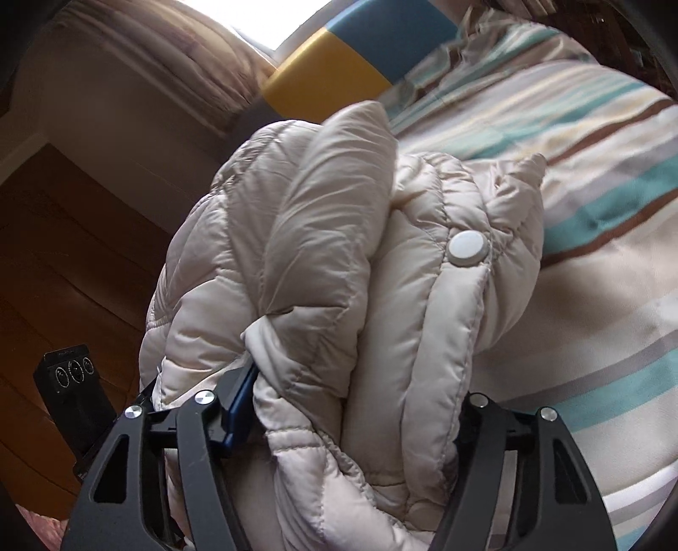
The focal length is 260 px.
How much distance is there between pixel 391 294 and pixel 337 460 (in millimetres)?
58

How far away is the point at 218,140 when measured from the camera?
1.17m

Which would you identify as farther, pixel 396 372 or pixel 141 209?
pixel 141 209

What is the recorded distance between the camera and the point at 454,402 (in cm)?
6.1

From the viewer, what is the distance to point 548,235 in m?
0.13

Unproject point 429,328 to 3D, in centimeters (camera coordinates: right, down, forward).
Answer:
(2.6, 1.3, 7.3)

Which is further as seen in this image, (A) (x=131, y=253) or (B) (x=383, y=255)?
(A) (x=131, y=253)

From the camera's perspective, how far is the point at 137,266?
136.5 centimetres

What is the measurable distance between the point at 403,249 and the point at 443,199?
29mm

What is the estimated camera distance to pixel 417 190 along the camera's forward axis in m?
0.10

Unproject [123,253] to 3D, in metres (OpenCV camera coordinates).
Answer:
(-1.452, -0.201, 1.309)

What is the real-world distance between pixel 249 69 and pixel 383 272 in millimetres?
1269

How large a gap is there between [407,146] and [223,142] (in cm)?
127.2

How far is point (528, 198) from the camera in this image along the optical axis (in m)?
0.08

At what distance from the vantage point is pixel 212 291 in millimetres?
110

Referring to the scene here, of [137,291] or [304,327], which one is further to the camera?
[137,291]

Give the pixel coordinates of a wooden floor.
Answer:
(64, 263)

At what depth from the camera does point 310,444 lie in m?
0.07
